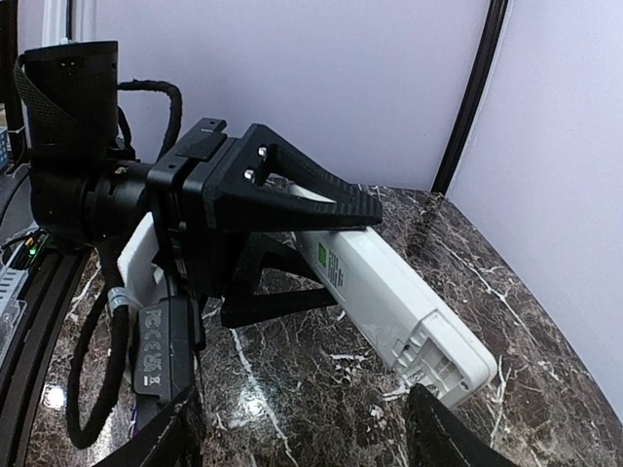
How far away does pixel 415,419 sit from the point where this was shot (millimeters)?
83mm
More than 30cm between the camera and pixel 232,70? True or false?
true
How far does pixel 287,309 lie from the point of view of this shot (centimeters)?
18.6cm
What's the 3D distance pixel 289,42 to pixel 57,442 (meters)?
0.686m
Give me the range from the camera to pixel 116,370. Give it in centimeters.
9.5cm
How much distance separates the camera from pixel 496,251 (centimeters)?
59.4cm
